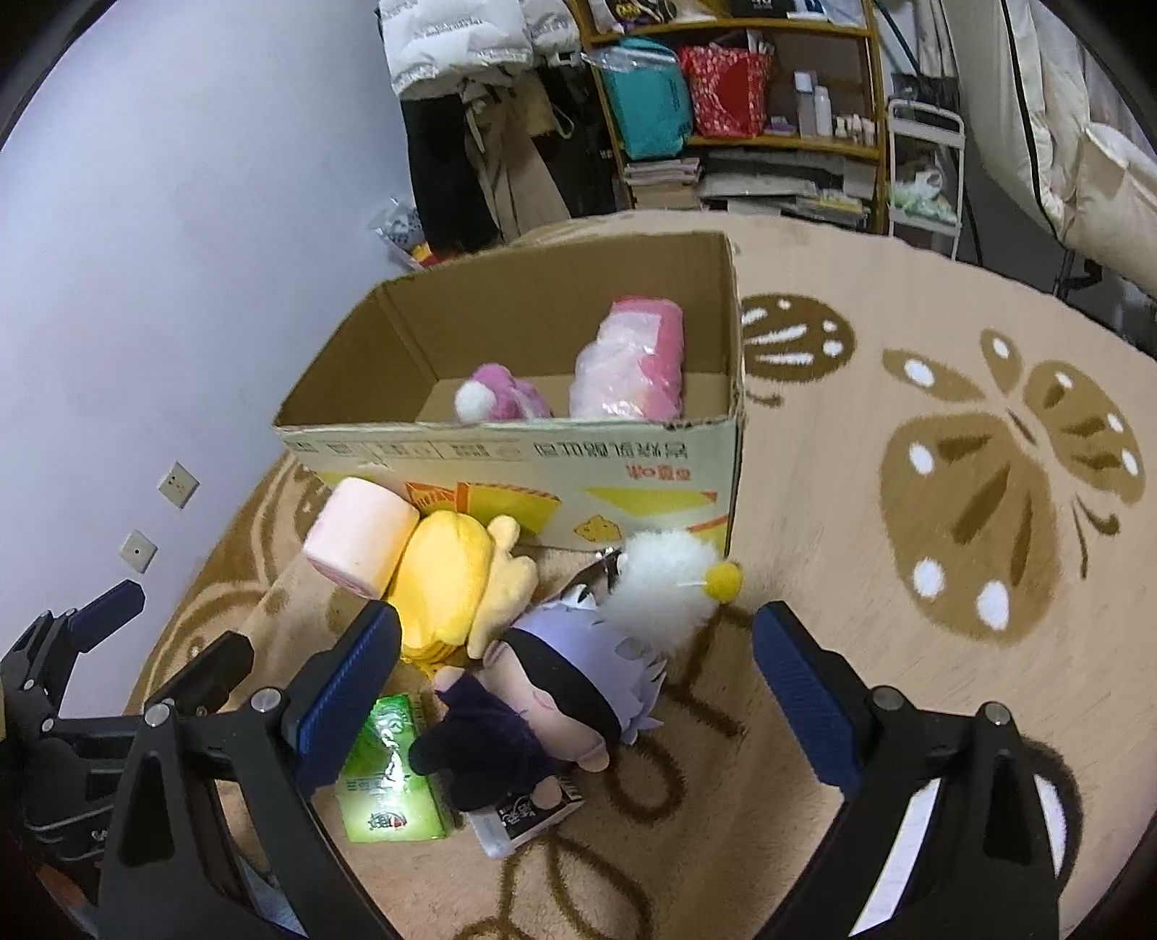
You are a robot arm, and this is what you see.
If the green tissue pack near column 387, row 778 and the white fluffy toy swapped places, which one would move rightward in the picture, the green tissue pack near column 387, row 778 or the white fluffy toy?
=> the green tissue pack
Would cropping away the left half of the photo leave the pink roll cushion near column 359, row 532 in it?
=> no
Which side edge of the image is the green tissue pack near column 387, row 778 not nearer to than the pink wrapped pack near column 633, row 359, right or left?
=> right
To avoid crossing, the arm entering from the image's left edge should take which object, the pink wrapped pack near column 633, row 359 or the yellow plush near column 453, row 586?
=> the yellow plush
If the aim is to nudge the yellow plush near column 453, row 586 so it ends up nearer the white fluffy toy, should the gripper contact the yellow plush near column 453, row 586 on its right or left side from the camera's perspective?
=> left
